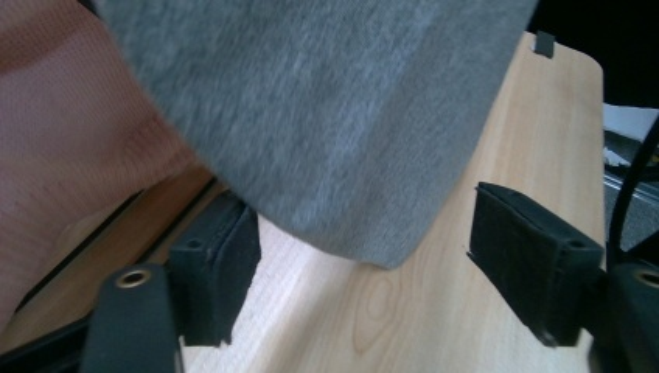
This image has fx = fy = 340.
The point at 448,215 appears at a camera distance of 9.1 in.
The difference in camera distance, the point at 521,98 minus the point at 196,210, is 4.3 in.
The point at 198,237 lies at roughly 2.9 in from the camera.
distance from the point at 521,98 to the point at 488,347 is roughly 9.2 in
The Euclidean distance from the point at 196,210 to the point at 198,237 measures 5.6 in.
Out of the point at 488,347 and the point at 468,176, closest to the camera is the point at 488,347.
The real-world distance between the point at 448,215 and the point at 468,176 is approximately 1.7 in.
